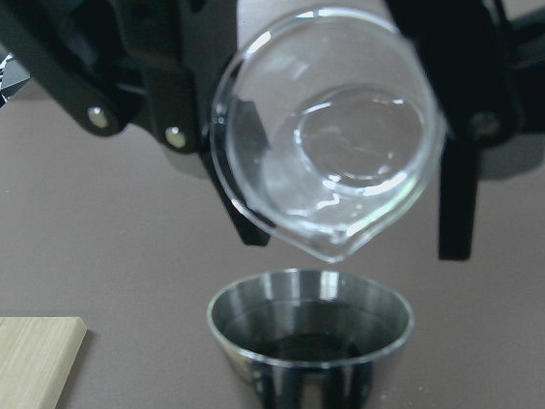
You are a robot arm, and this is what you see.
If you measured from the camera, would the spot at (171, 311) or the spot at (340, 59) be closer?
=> spot at (340, 59)
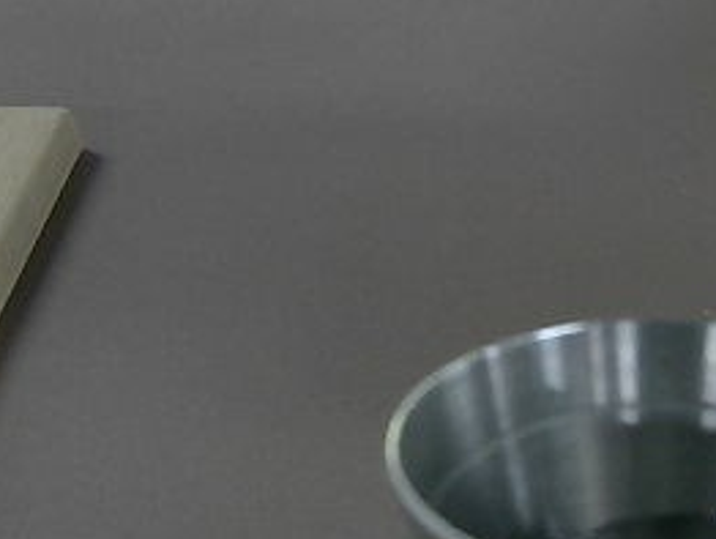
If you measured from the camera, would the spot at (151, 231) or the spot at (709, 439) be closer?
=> spot at (709, 439)
